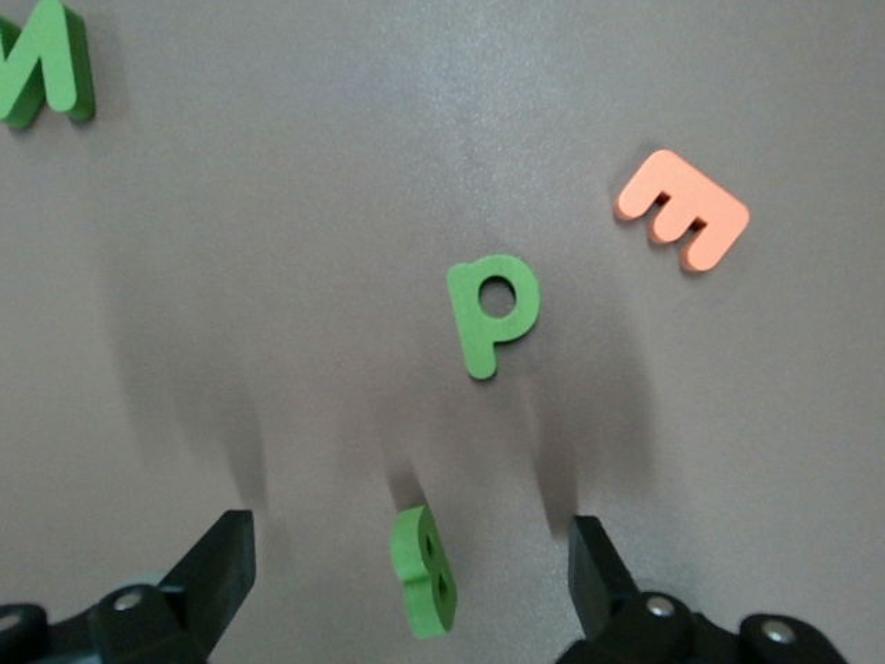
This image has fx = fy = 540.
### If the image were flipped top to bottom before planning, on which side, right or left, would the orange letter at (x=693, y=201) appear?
right

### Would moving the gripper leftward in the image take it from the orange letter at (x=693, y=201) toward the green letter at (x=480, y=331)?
yes

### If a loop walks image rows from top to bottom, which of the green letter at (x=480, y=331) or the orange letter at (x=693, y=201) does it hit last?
the green letter

